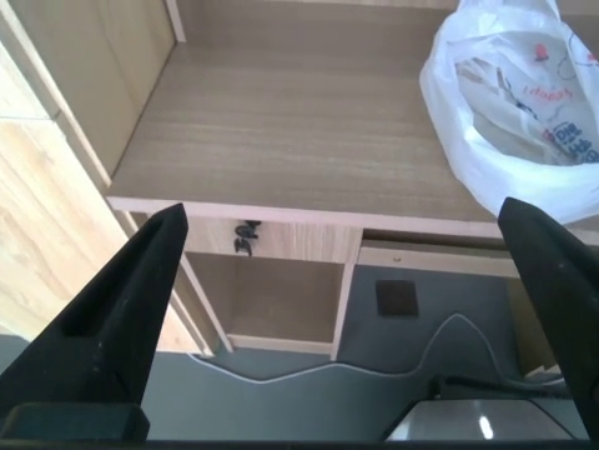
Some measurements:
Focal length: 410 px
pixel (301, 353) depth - 110.0 cm
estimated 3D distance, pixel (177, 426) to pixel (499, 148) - 92.6 cm
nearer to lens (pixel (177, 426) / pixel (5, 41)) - pixel (5, 41)
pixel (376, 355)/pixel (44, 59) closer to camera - pixel (44, 59)
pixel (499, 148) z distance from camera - 54.2 cm
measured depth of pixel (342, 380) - 106.2 cm
